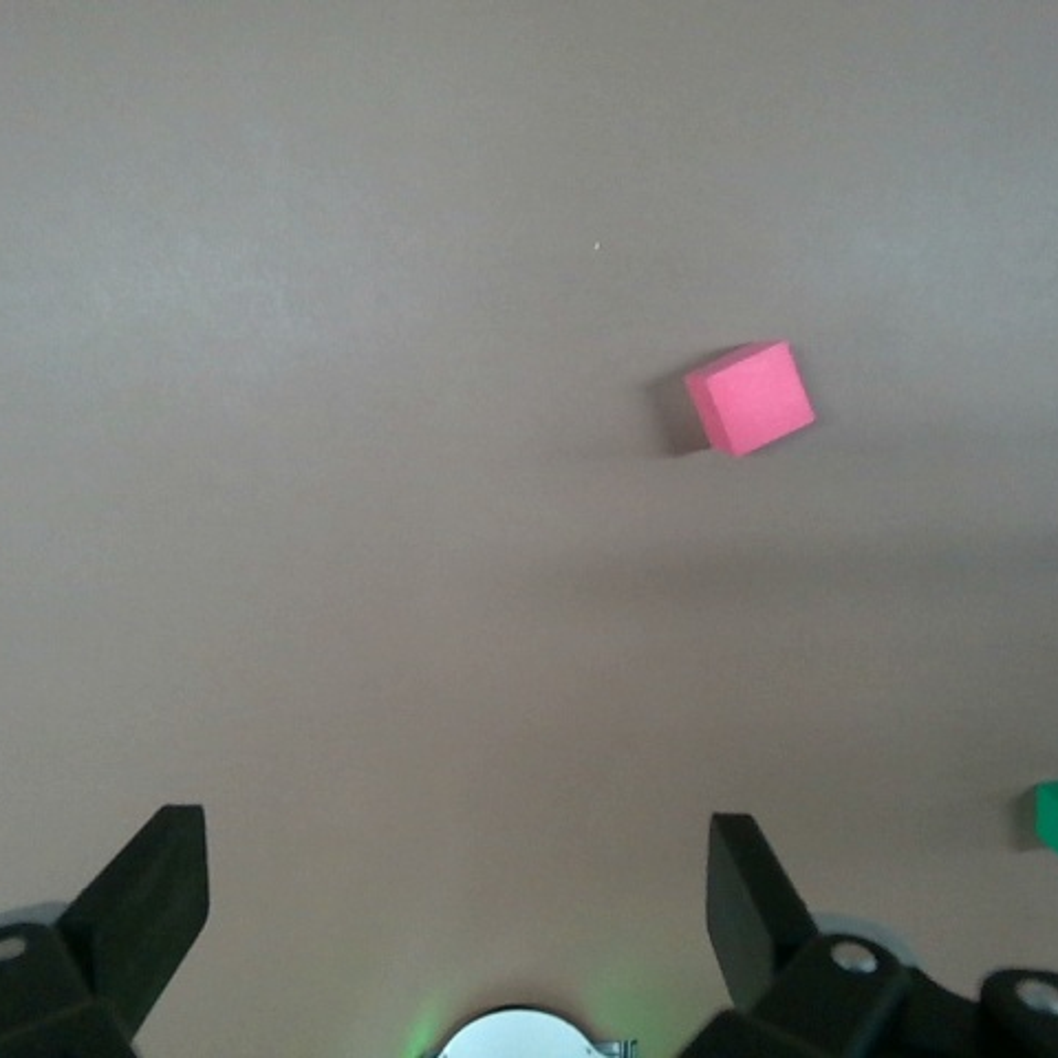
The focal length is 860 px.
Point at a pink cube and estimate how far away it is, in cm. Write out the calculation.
Pixel: (752, 402)
Opposite edges: (701, 417), (798, 379)
Apparent size = √((798 - 701)² + (417 - 379)²) = 104 px
Actual size ≈ 6.8 cm
Depth = focal length × actual size / apparent size = 860 × 6.8 / 104 = 56.2 cm
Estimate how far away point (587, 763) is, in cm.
69.5
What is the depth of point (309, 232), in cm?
60.0
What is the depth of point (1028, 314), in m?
0.630
